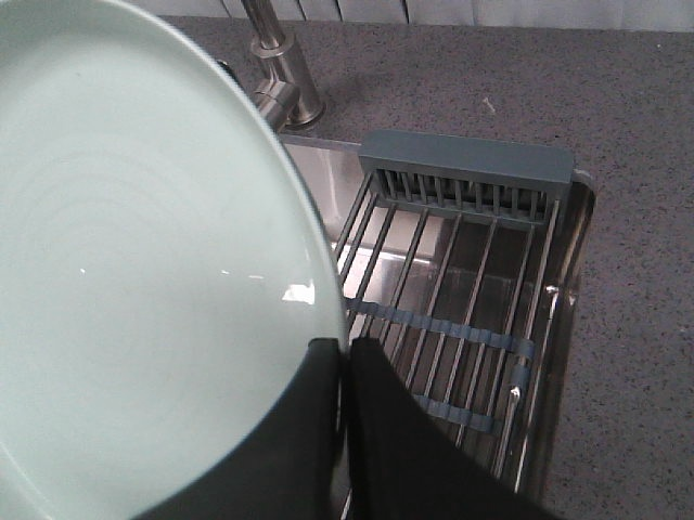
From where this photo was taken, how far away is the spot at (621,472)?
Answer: It's roughly 12.2 in from the lens.
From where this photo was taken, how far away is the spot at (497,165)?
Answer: It's roughly 17.9 in from the lens.
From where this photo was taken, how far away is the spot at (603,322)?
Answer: It's roughly 14.1 in from the lens.
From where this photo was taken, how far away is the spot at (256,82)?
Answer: It's roughly 23.8 in from the lens.
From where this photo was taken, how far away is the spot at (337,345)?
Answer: It's roughly 4.4 in from the lens.
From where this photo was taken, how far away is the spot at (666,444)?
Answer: It's roughly 12.3 in from the lens.
